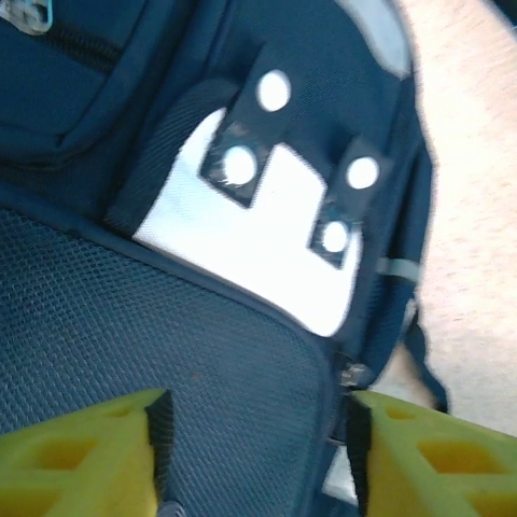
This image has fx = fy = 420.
(1) Sweeping your eyes across from the right edge, would the backpack seen at (171, 194) be seen before or after the midpoint?
(A) before
(B) after
Solution: B
(2) Which half of the photo could you skip when looking for the zipper seen at (30, 16), right or left?
(A) right
(B) left
Solution: A
